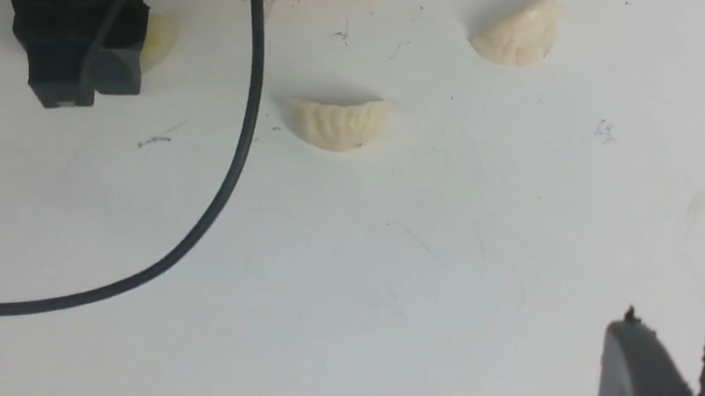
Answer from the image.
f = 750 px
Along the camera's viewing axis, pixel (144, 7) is 13 in out.
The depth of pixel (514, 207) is 16 in.
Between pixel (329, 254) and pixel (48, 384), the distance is 6 in.
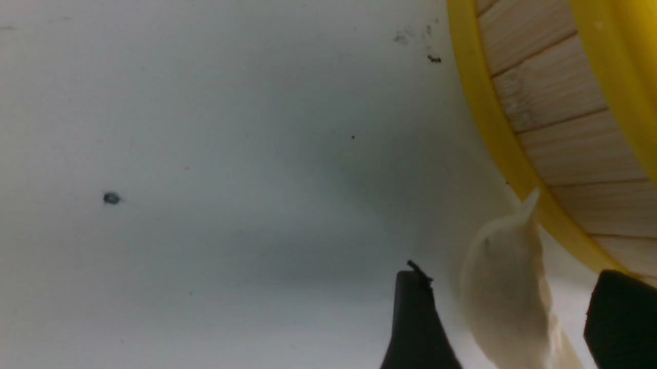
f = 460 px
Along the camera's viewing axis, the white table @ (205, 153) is 5 in out.
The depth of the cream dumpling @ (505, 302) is 5 in.
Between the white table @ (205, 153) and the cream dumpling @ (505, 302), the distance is 4 in.
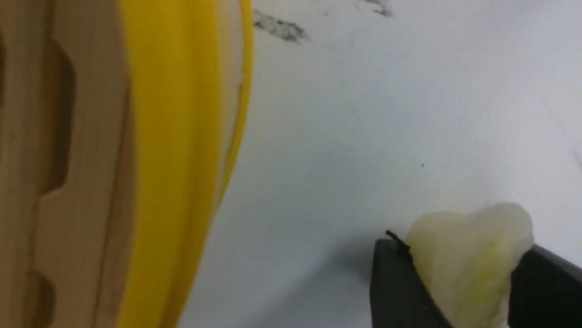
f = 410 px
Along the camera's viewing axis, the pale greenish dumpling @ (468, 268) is 5 in out.
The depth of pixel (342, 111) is 5 in.
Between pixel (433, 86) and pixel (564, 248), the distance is 3 in.
